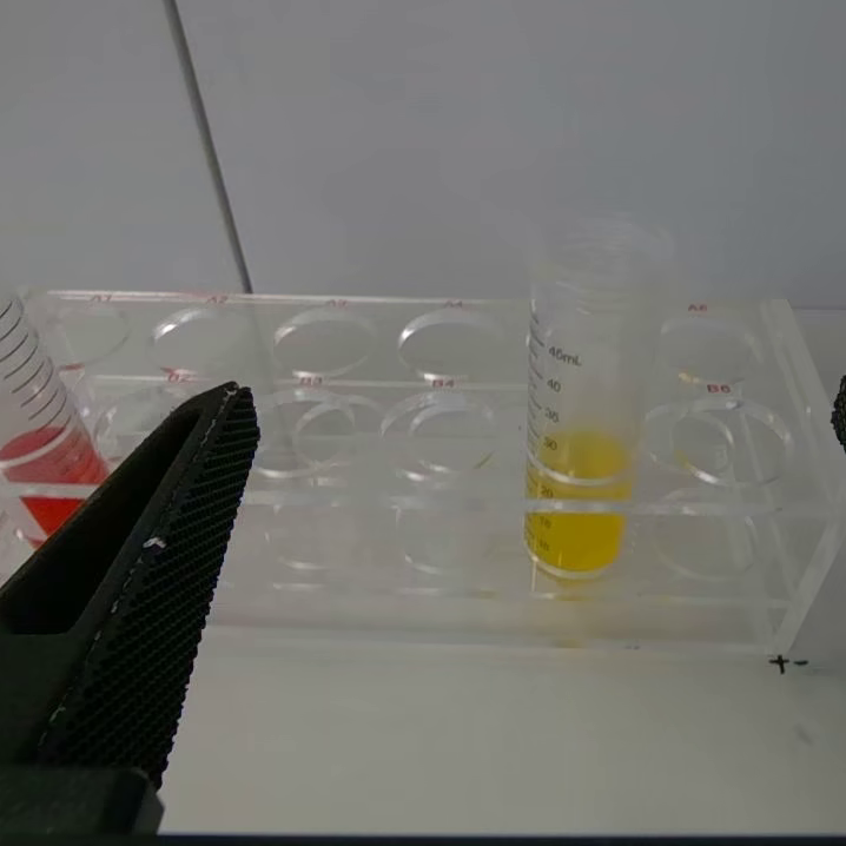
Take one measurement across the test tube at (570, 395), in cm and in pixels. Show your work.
True size ≈ 2.6 cm
Edge pixels: (530, 391), (642, 404)
Size in pixels = √((642 − 530)² + (404 − 391)²) = 113 px
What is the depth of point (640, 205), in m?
0.318
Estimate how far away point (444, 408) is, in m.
0.226
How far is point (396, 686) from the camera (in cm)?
22.3
